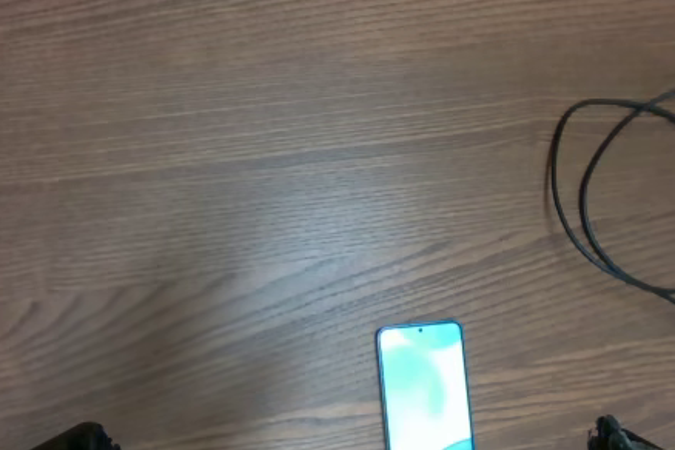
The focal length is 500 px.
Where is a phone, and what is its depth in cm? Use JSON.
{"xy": [421, 347], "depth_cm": 42.4}
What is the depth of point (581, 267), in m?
0.473
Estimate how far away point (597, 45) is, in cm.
49.8
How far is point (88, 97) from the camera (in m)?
0.395
